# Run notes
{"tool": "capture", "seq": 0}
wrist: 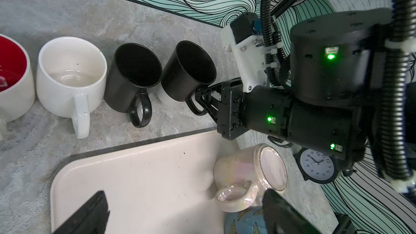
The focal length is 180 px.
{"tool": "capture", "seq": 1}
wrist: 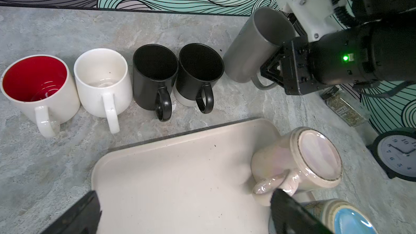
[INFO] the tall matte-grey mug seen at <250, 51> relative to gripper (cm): 11.0 right, 2.0 up and 22.3 forward
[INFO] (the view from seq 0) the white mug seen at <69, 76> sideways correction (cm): 20.0 left
